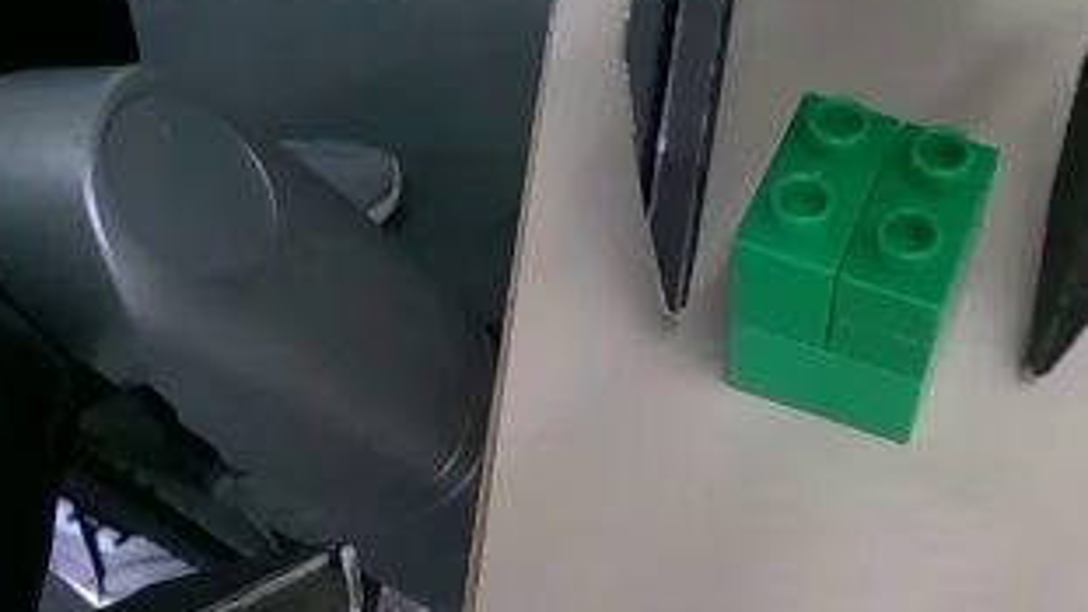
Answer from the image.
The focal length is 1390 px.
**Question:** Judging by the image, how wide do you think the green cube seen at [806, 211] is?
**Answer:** Somewhere near 1.6 centimeters.

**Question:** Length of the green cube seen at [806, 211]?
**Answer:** Best guess, 3.9 centimeters.

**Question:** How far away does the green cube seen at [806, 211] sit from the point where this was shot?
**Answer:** It's about 21.6 centimeters away.

